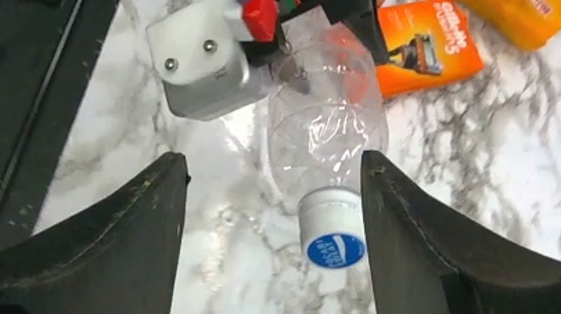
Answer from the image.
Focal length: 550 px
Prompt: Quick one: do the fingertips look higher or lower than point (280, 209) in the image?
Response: In the image, the fingertips appear higher than point (280, 209).

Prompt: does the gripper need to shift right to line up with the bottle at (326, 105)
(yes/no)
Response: yes

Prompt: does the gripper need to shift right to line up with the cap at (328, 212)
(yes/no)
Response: yes

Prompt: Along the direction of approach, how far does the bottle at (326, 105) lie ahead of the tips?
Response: It's 7.6 cm.

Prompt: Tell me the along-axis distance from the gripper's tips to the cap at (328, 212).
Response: 2.6 cm along the approach axis.

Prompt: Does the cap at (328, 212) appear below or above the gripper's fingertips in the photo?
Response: The cap at (328, 212) appears below the gripper's fingertips in the photo.

